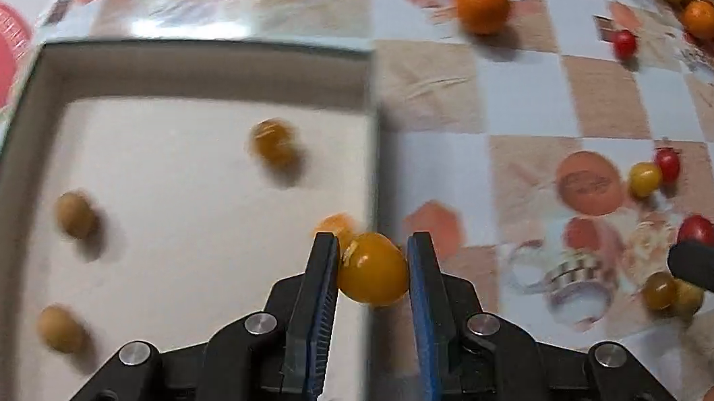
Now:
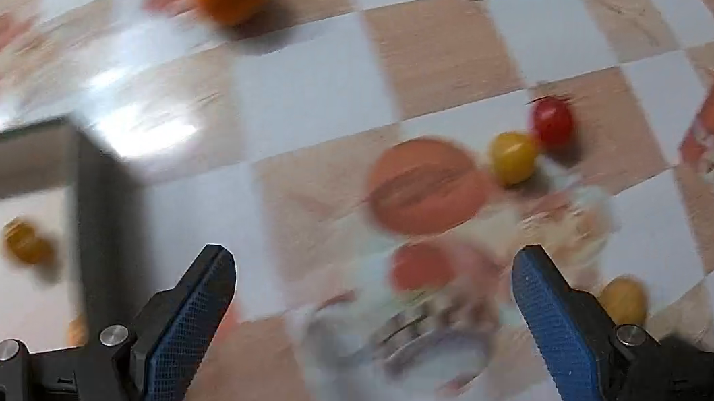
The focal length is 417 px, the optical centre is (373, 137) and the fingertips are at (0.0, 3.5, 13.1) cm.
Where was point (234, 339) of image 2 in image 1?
[459, 257]
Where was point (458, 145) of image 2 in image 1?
[611, 164]
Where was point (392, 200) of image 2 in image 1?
[571, 187]
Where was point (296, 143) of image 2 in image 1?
[517, 131]
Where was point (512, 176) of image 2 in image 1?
[641, 191]
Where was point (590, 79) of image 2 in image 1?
[687, 146]
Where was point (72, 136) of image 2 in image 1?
[369, 73]
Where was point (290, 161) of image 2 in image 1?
[512, 142]
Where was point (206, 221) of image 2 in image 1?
[451, 168]
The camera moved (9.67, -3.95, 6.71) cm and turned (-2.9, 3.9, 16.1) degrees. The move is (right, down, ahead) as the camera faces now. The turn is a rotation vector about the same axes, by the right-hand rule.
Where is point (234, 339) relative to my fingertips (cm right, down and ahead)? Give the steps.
In image 1: (459, 257)
Lens distortion: too large to triangulate
Depth ≈ 14.4 cm
Right of the camera ≈ -5.5 cm
Down from the camera ≈ 7.9 cm
Offset = (right, down, depth) - fingertips = (-5.5, 7.9, 14.4) - (0.0, 3.5, 13.1) = (-5.5, 4.4, 1.3) cm
Between the fingers? no
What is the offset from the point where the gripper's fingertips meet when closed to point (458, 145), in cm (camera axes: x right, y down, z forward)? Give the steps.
In image 1: (611, 164)
Lens distortion: too large to triangulate
Depth ≈ 17.9 cm
Right of the camera = (x - centre x) · depth / focal length = (458 - 373) · 17.9 / 417 = 3.6 cm
Down from the camera = (y - centre y) · depth / focal length = (145 - 137) · 17.9 / 417 = 0.3 cm
Offset = (right, down, depth) - fingertips = (3.6, 0.3, 17.9) - (0.0, 3.5, 13.1) = (3.6, -3.2, 4.8) cm
Between the fingers? no
